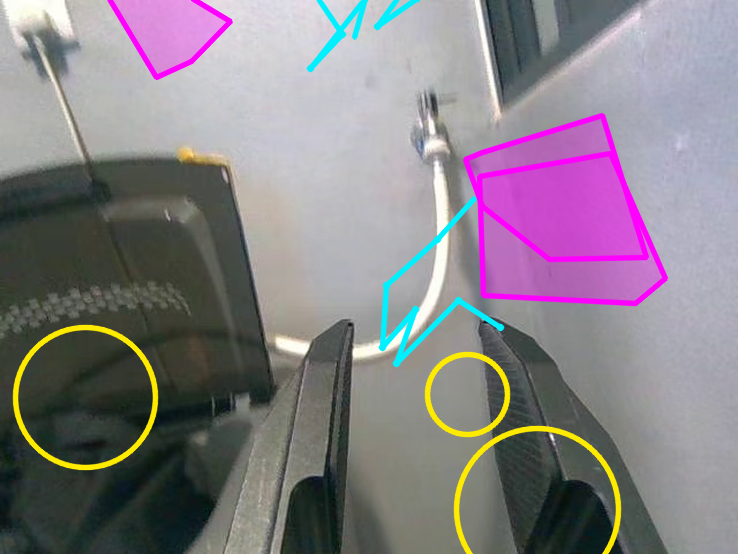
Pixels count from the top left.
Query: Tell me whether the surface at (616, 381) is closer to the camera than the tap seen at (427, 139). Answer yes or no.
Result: Yes.
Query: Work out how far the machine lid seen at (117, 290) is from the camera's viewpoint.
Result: 48.0 cm.
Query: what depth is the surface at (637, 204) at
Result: 46.6 cm.
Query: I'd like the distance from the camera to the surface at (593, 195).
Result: 53.0 cm.
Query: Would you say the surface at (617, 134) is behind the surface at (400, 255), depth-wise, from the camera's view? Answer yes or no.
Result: No.
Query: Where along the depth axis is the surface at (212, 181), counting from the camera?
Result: 45.9 cm.
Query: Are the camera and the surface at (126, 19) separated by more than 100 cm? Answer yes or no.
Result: No.
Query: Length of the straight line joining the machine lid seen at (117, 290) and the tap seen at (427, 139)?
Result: 41.9 cm.
